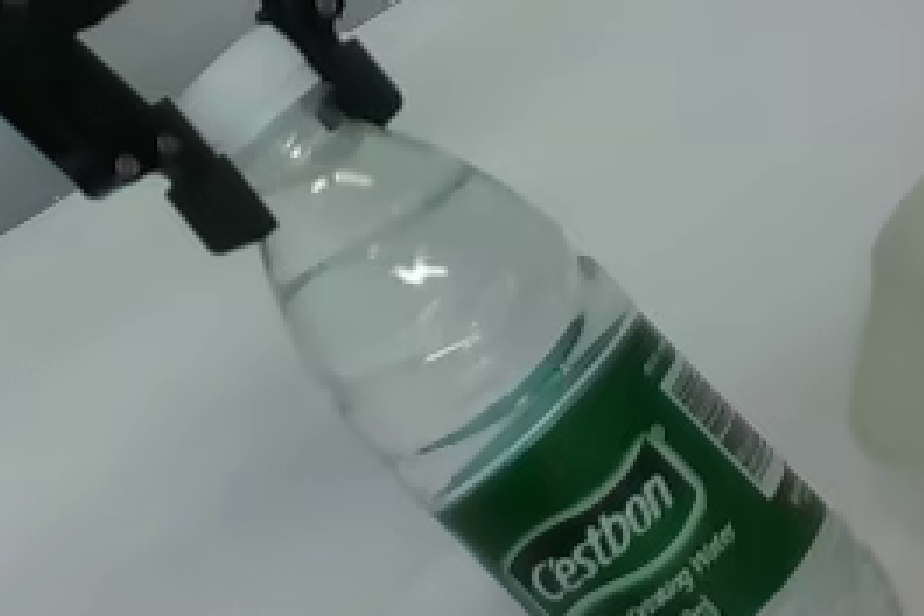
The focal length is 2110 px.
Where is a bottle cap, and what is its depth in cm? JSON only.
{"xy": [257, 78], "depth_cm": 39.9}
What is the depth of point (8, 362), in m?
0.748
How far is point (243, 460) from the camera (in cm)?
62.9
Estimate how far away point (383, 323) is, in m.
0.389
